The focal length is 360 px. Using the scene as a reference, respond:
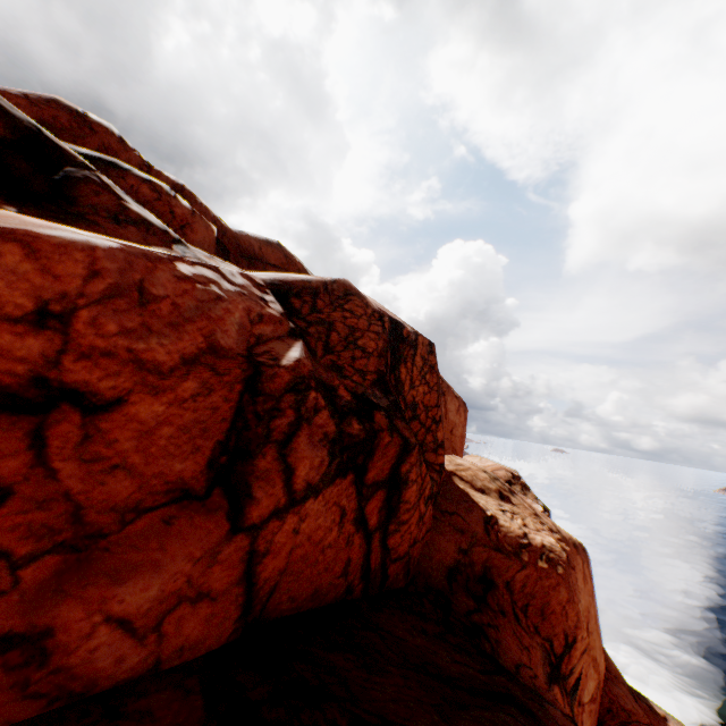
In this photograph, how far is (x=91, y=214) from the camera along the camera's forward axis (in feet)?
37.3

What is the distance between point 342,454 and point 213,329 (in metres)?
3.51

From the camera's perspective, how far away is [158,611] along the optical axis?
4871 millimetres

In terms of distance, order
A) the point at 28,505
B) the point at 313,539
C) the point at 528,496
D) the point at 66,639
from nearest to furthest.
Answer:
the point at 66,639 < the point at 28,505 < the point at 313,539 < the point at 528,496

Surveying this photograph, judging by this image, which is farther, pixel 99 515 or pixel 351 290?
pixel 351 290

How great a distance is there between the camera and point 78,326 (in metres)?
4.66

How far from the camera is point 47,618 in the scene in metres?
4.27

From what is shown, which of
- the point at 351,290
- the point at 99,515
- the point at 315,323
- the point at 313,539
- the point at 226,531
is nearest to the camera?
the point at 99,515

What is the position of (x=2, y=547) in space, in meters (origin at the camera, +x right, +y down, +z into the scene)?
(-4.21, 2.15, 4.24)

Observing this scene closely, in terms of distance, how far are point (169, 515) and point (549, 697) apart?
9.03m

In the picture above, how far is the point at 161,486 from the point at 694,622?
207 feet

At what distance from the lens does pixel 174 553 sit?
16.9ft

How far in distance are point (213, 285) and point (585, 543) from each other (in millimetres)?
82906

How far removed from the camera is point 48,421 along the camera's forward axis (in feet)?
15.3

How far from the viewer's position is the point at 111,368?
4.98 m

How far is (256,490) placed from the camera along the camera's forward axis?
613cm

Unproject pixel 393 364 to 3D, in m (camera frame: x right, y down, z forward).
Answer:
(0.93, 0.05, 11.27)

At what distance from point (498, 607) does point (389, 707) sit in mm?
7902

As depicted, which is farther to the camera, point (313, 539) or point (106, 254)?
point (313, 539)

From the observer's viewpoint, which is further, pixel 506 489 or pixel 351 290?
pixel 506 489

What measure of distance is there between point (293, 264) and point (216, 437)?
22.8 meters

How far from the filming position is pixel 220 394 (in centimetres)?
610

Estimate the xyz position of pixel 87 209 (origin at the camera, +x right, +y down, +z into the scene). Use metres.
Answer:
(-8.71, -4.87, 11.49)
